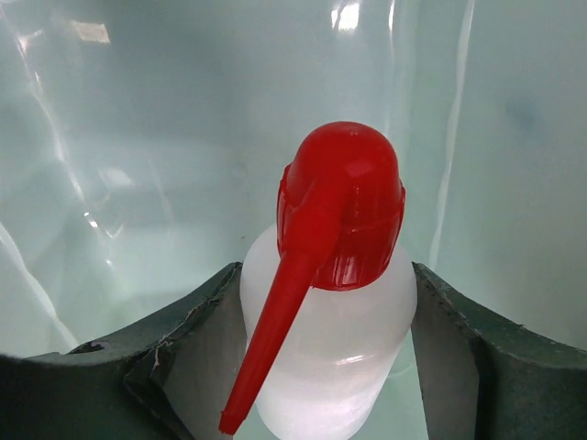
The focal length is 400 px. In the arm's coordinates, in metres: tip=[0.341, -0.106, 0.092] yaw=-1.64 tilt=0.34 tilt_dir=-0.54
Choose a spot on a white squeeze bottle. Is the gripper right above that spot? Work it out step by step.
White squeeze bottle: pixel (328, 281)
Where the gripper would land: (331, 273)
Offset right in the image ≈ -0.006 m
Offset up in the image ≈ 0.025 m
Image right, in the arm's axes = (cos(yaw), sin(yaw)) = (cos(-1.64), sin(-1.64)) = (-0.069, -0.998)
Image up, in the arm's axes = (-sin(yaw), cos(yaw)) = (0.998, -0.069)
Move = offset right × image right + offset up × image up = -0.006 × (-0.069, -0.998) + 0.025 × (0.998, -0.069) = (0.025, 0.004) m
New position = tip + move = (0.341, -0.106) + (0.025, 0.004) = (0.366, -0.102) m
Length of the move = √(0.025² + 0.004²) = 0.025 m
Lined up (within 0.02 m)? 0.025 ≥ 0.02, so no
